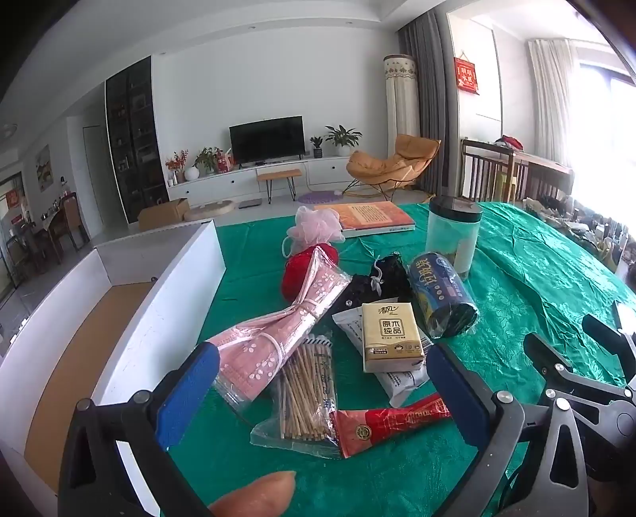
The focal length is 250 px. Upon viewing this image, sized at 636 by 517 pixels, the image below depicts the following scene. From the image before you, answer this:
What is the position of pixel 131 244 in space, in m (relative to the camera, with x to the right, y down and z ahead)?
(-0.364, -0.056, 0.365)

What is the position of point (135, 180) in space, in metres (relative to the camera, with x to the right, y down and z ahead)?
(-2.506, -1.254, 2.417)

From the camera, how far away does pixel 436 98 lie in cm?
194.2

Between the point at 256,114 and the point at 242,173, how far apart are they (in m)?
0.771

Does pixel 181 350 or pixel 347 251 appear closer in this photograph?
pixel 181 350

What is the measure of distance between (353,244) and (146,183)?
330.8 cm

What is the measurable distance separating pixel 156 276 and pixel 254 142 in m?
2.731

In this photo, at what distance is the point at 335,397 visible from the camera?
205mm

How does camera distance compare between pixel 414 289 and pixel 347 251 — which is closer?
pixel 414 289

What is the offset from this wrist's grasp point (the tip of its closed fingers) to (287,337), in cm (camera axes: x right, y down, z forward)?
(-3.3, 2.6, 9.7)

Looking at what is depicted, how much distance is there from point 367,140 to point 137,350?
10.462 ft

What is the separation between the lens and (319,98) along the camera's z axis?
238.8 cm

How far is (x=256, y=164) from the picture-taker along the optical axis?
2.722m

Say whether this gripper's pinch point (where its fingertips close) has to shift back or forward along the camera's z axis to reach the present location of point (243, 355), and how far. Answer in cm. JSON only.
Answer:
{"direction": "forward", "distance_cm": 7.5}

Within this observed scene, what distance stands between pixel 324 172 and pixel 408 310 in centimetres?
278.9

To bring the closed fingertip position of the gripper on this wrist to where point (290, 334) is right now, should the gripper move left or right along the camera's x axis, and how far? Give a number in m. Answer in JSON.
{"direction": "left", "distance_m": 0.030}

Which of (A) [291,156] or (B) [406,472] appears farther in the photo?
(A) [291,156]

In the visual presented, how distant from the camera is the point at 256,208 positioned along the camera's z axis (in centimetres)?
252.9

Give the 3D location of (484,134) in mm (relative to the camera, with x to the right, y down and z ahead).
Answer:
(1849, -1584, 1986)

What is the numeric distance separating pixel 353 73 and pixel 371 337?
126.77 inches

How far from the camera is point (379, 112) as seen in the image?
2.532 m

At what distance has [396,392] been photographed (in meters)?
0.203

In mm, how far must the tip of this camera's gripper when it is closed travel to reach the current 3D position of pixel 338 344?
156

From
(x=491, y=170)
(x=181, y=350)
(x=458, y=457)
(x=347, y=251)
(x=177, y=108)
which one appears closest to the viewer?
(x=458, y=457)

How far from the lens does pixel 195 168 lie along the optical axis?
2558 mm

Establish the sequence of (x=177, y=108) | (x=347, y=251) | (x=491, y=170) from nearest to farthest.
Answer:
(x=347, y=251), (x=491, y=170), (x=177, y=108)

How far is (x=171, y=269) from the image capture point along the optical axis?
0.247 meters
